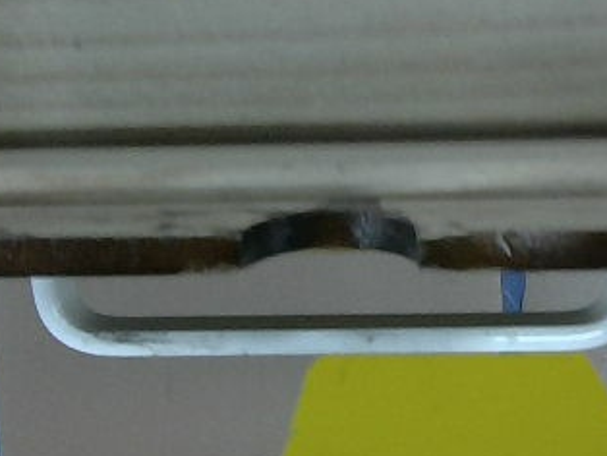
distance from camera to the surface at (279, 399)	39 centimetres.
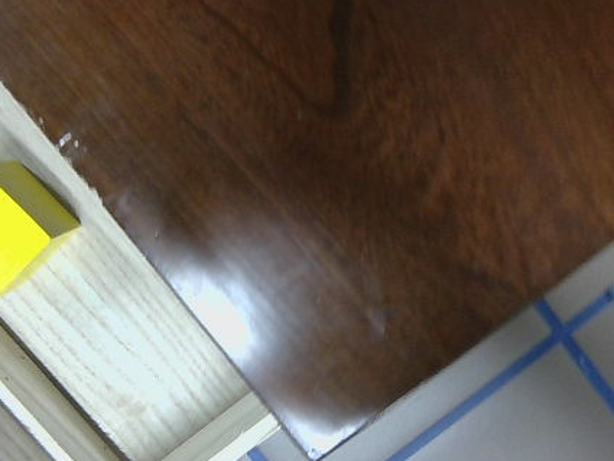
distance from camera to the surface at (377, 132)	22 centimetres.
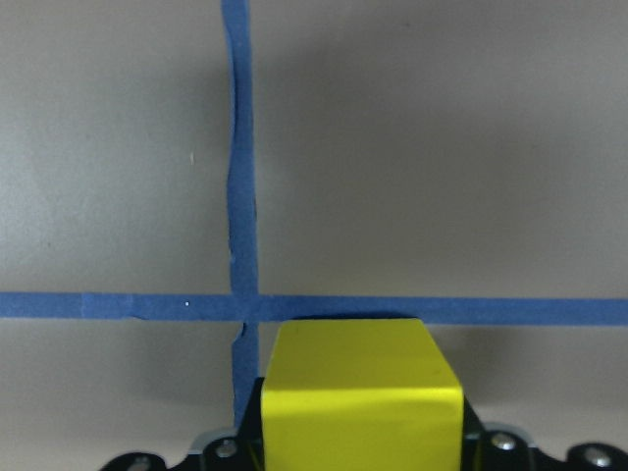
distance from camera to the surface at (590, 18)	14 centimetres.
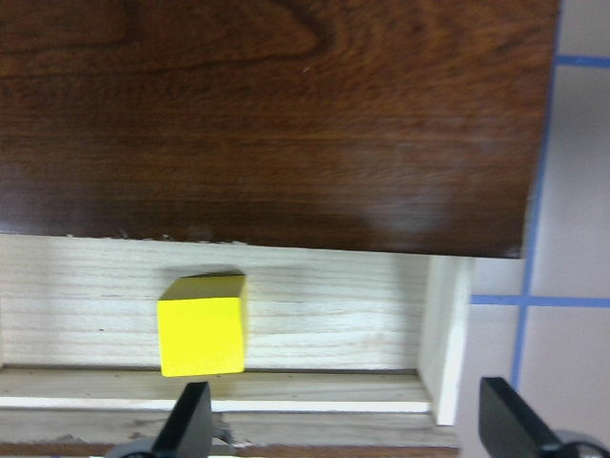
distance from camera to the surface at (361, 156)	23 centimetres.
